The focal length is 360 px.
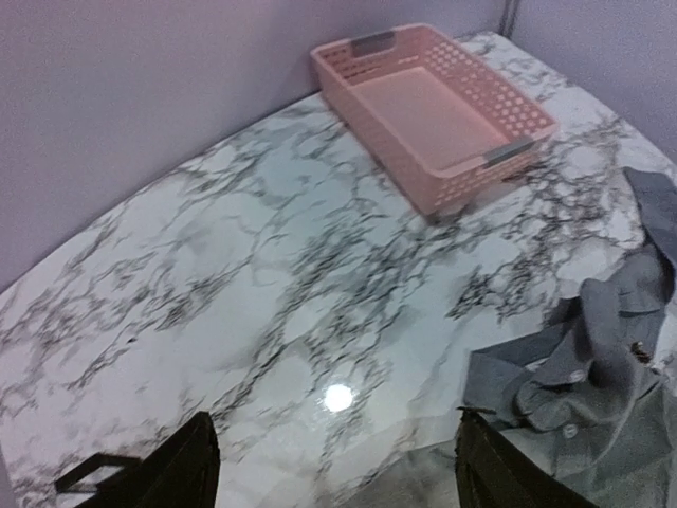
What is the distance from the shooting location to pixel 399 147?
14.39 inches

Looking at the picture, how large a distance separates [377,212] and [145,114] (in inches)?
12.42

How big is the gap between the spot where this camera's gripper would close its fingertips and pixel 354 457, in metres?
0.233

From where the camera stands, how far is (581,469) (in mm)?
191

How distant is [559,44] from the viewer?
0.585 m

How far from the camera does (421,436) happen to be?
28.9 centimetres

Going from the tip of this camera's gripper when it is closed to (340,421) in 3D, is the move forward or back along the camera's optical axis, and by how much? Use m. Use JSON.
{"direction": "forward", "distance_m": 0.209}

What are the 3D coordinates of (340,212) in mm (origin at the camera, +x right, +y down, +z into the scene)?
(5, -42, 417)

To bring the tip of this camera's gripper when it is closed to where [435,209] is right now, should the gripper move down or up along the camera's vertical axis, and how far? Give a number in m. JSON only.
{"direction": "up", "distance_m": 0.097}

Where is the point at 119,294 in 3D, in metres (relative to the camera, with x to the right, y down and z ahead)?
(-0.260, 0.056, 0.379)

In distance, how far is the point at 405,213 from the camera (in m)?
0.411

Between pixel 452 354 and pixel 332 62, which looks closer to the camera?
pixel 452 354

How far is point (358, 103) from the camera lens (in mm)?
405

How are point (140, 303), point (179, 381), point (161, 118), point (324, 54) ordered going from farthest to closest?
1. point (324, 54)
2. point (161, 118)
3. point (140, 303)
4. point (179, 381)

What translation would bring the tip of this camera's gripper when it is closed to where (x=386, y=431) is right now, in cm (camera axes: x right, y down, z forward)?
(4.5, 11.1, 20.1)

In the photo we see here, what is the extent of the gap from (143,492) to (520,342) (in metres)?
0.353

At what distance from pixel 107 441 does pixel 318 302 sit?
0.279 metres

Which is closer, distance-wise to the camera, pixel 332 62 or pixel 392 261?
pixel 392 261

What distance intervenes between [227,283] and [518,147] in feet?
1.145

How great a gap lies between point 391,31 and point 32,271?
25.83 inches

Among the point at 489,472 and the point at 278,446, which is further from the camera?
the point at 278,446

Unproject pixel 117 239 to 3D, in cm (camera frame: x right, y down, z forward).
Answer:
(-28.8, -1.2, 41.9)

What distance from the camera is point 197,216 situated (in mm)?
427

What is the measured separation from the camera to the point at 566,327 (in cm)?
31.0

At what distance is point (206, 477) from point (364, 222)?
1.132ft

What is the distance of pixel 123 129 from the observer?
15.16 inches

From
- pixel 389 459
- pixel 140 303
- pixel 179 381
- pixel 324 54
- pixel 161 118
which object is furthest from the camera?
pixel 324 54
